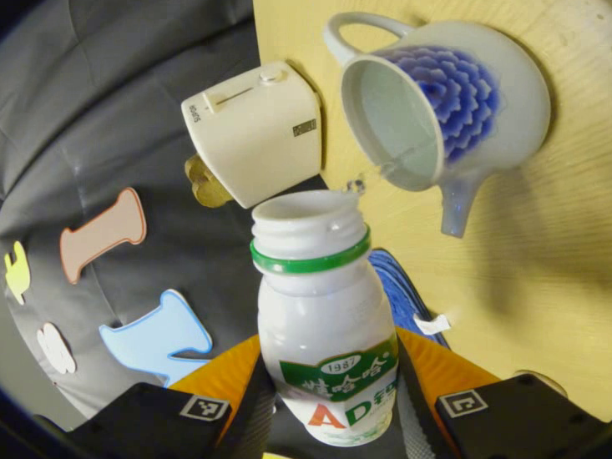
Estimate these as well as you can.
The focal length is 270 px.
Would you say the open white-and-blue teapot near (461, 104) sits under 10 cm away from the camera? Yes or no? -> Yes.
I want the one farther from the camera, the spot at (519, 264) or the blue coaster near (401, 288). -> The more distant is the blue coaster near (401, 288).
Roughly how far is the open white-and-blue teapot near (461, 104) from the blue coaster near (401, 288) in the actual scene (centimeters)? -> Around 36.7 cm.
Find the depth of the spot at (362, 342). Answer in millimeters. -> Maybe 86 mm.
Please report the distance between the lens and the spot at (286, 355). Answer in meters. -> Maybe 0.089 m.
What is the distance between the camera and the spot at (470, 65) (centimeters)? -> Somewhere near 6.2 cm.
